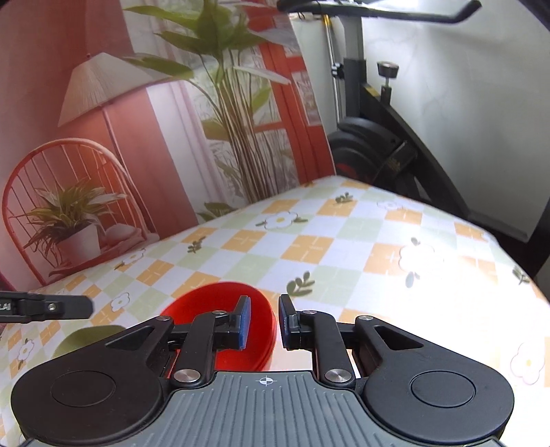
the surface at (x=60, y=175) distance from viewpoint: 47.2cm
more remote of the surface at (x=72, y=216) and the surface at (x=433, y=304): the surface at (x=72, y=216)
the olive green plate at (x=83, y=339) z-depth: 23.4cm
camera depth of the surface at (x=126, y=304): 35.5cm
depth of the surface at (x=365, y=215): 37.5cm
